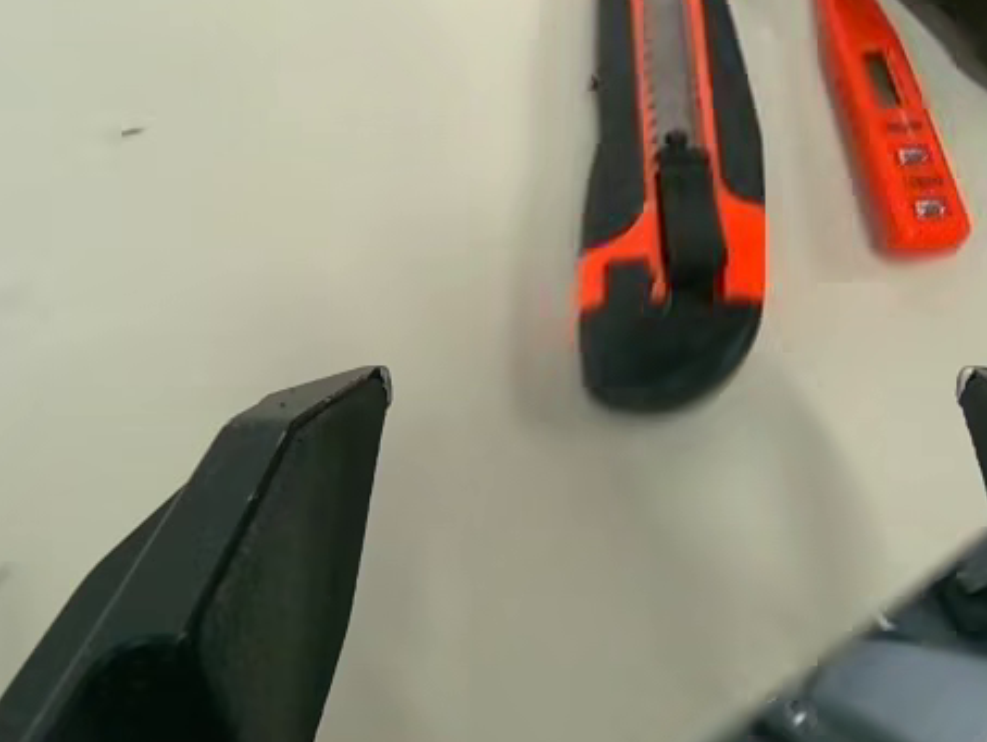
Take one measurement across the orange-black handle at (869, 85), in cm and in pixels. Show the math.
Physical size ~ 1.8 cm
Opposite edges: (833, 96), (912, 73)
Size in the image = sqrt((912 - 833)**2 + (96 - 73)**2) = 82 px
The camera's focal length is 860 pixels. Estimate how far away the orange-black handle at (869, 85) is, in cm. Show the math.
Depth = focal length * physical size / size in the image = 860 * 1.8 / 82 = 18.9 cm
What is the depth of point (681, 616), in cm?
15.5
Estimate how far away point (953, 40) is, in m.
0.203
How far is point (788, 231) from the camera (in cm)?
18.4
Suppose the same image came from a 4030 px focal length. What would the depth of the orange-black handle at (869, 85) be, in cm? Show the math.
Depth = focal length * physical size / size in the image = 4030 * 1.8 / 82 = 88.5 cm
